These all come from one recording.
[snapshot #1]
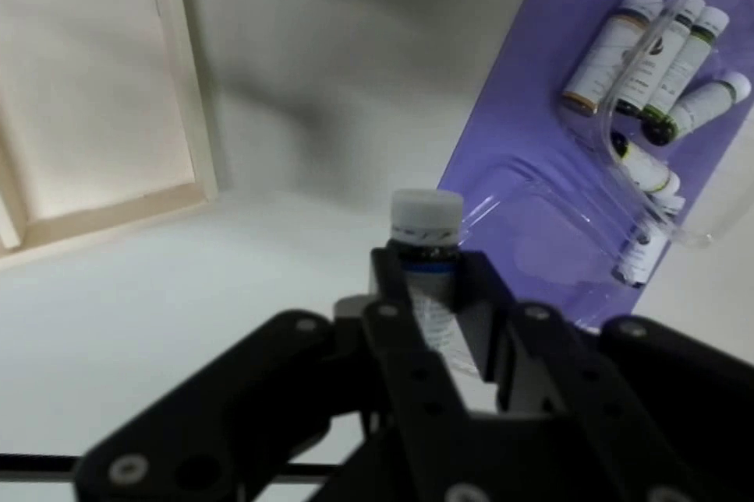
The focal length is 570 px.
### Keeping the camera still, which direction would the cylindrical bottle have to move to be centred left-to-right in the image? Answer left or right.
left

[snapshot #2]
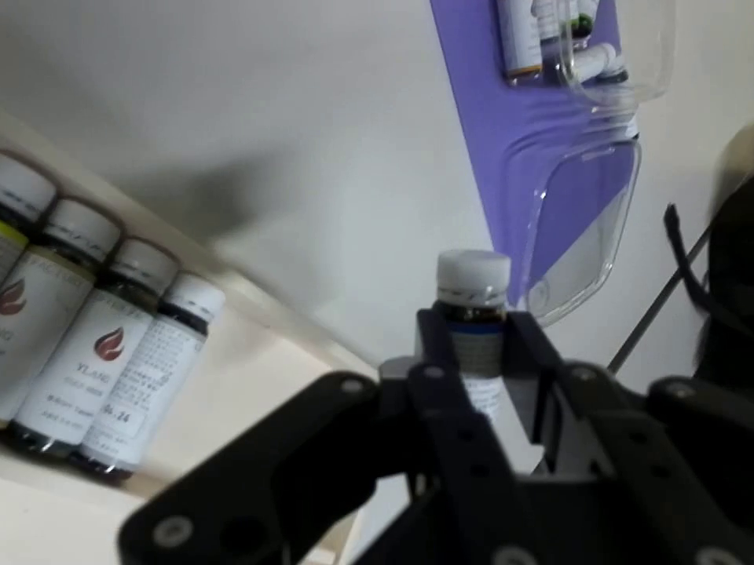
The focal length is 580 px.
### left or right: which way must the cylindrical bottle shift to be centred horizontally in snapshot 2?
right

